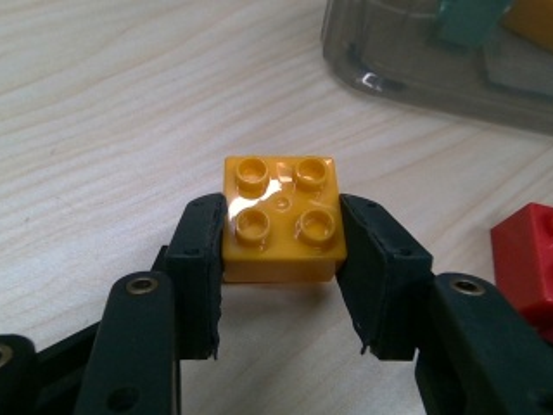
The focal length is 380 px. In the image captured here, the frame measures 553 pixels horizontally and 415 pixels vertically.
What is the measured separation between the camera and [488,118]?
160mm

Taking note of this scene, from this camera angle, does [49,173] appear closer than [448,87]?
Yes

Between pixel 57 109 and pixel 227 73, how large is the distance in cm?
6.8

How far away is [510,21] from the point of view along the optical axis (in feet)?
0.61

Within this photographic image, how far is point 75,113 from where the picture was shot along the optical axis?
0.14m

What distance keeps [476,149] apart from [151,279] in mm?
137

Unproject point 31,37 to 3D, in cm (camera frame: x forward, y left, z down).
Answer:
(15.3, 10.6, -7.4)

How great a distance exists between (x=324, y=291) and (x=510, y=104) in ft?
0.39

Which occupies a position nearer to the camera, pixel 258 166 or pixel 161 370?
pixel 161 370

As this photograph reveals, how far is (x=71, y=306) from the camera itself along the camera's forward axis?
10.3 cm

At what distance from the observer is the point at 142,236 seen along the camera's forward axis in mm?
116

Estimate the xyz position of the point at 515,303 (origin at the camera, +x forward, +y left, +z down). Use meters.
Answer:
(0.114, -0.069, 0.028)

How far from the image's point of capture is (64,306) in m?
0.10

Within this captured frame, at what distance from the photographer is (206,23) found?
172 mm

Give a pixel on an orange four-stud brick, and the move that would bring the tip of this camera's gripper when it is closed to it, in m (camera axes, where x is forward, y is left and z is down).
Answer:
(280,215), offset (-0.022, 0.000, -0.006)

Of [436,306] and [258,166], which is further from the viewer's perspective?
[258,166]

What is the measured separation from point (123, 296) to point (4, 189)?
85 millimetres

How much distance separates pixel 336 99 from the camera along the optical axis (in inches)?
6.20
